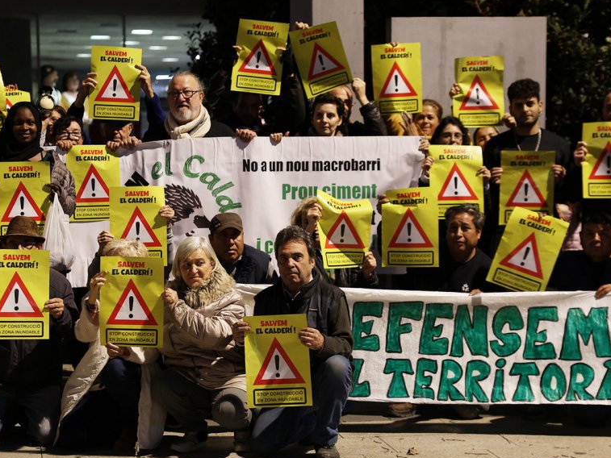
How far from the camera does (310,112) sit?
9.11 metres

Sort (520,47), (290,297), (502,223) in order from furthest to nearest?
(520,47), (502,223), (290,297)

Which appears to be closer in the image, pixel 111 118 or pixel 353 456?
pixel 353 456

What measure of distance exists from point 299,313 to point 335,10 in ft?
12.8

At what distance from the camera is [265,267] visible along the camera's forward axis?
319 inches

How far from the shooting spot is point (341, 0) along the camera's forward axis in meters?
10.1

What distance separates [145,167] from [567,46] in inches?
179

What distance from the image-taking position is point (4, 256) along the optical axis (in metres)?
7.12

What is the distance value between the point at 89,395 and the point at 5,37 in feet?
36.0

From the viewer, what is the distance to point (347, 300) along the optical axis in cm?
794

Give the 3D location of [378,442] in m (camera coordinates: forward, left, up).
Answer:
(7.53, -0.46, -1.33)

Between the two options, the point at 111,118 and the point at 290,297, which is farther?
the point at 111,118

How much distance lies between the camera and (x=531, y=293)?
26.0 feet

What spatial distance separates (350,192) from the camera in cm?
872

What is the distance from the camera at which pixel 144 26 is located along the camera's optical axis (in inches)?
694

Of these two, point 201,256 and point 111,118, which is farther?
point 111,118

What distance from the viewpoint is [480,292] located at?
314 inches

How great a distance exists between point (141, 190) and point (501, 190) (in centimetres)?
248

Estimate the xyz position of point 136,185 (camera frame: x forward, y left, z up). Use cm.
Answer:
(843, 119, 30)

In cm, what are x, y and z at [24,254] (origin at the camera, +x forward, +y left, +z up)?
(715, 169, -15)

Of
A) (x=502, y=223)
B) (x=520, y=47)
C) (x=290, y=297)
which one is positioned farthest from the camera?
(x=520, y=47)

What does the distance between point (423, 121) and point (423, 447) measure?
298 centimetres

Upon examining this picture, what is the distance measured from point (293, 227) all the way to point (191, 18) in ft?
36.2
